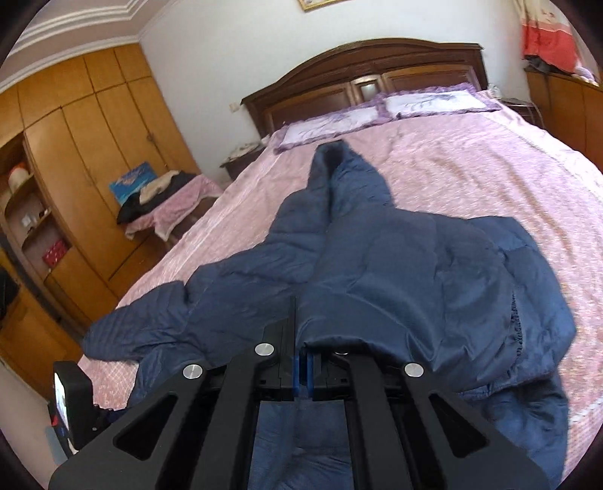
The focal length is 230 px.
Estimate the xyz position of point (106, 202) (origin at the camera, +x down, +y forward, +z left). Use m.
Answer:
(-0.364, 1.378, 1.563)

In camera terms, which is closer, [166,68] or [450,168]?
[450,168]

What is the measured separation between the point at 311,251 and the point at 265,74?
6.225 ft

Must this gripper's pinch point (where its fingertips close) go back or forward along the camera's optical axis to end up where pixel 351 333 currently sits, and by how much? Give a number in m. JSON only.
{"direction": "back", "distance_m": 0.047}

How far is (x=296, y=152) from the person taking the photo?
1218mm

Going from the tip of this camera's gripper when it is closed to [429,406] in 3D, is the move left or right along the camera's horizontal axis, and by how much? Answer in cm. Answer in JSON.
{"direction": "right", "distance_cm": 3.6}

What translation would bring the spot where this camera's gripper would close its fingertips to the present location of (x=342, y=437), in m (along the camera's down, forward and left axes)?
(0.139, 0.032, -0.038)

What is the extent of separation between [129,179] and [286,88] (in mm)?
1523

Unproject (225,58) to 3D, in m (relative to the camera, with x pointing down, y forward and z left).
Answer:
(-1.690, 1.502, 0.671)

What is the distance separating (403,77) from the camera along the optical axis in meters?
1.248

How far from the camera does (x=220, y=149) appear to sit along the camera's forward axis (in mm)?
2152

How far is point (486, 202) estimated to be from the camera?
35.9cm

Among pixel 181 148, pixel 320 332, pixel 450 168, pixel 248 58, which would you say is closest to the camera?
pixel 320 332

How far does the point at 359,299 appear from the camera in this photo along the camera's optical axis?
0.102 meters

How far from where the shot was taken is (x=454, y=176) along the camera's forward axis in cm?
47.4

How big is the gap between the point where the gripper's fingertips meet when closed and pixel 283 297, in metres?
0.220

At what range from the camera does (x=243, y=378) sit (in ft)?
0.209

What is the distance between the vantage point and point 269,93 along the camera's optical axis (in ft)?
5.379

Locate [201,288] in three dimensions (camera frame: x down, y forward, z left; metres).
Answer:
(0.082, 0.434, 0.199)

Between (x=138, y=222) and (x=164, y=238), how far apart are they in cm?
36.3

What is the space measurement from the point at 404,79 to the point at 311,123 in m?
0.800

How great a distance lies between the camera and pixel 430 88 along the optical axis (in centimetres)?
118.0

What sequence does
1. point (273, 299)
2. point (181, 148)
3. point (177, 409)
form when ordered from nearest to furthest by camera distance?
point (177, 409), point (273, 299), point (181, 148)

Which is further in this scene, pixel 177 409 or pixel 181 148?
pixel 181 148

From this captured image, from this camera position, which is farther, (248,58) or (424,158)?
(248,58)

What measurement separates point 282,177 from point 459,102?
47.20 inches

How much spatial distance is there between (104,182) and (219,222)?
146.4cm
